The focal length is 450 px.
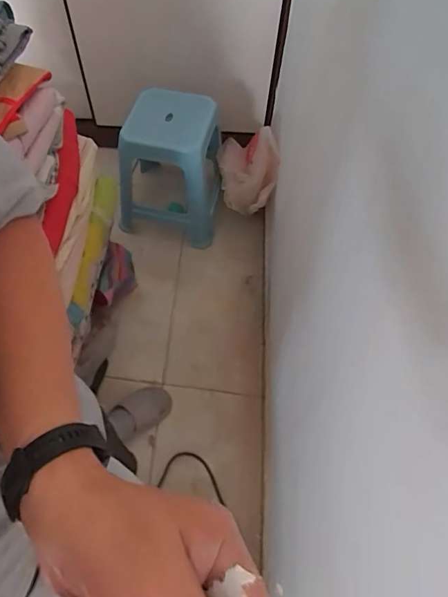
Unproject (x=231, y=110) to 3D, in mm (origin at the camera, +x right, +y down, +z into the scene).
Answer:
(36, -817, 1884)

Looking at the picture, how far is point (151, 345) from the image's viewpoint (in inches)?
61.64

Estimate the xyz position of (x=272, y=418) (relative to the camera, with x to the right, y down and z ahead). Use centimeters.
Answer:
(13.7, 35.1, 152.9)

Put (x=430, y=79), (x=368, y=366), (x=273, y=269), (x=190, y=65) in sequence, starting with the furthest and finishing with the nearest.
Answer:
(x=190, y=65) > (x=273, y=269) > (x=368, y=366) > (x=430, y=79)

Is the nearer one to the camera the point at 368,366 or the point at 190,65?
the point at 368,366

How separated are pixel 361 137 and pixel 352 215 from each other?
0.772 feet

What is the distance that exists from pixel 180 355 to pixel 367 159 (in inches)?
32.97

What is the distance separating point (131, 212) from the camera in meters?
1.67

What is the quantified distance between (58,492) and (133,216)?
1.52m

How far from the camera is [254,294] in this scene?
1.65m

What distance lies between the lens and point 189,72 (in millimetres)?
1808

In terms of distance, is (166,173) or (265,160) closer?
(265,160)

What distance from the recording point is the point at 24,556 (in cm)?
36.4

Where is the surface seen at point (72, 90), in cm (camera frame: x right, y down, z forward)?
(-63.9, -87.5, 173.9)

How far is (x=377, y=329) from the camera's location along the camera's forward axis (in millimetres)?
1380

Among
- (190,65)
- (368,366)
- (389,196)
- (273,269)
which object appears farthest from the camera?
(190,65)

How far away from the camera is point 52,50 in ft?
5.19

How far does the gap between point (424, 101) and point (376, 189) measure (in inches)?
11.19

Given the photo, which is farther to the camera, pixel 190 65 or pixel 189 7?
pixel 190 65

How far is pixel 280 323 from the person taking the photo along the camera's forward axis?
5.007 ft

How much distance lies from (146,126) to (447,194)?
88.7 cm

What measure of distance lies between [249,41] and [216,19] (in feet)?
0.59

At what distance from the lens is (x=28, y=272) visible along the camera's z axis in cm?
33.7
